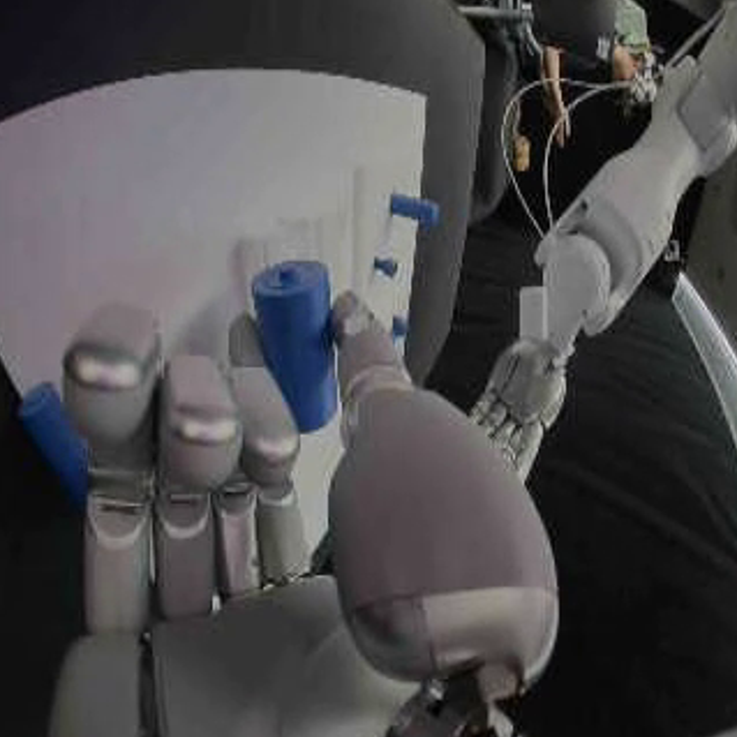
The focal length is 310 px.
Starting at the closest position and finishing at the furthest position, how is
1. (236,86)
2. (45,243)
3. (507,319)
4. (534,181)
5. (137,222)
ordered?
(45,243) < (137,222) < (236,86) < (507,319) < (534,181)

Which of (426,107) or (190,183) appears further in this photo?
(426,107)

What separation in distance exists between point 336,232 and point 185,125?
0.122 metres

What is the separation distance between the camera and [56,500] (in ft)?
0.269

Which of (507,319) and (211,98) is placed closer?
(211,98)

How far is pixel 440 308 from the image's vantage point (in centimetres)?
64.7

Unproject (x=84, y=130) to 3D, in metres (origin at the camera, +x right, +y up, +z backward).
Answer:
(-0.091, 0.069, -0.065)

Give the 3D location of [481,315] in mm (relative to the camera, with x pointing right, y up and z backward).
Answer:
(603, 228, -1615)

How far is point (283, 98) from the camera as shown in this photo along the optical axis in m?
0.138

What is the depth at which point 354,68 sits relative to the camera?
0.189m

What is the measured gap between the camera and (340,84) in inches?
6.83

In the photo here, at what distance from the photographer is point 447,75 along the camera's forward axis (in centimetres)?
35.1

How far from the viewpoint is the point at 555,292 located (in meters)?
0.343

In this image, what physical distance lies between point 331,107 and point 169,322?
0.475 feet

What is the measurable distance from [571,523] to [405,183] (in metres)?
0.997

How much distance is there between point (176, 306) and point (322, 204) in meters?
0.109

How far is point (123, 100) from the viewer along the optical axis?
2.90 inches
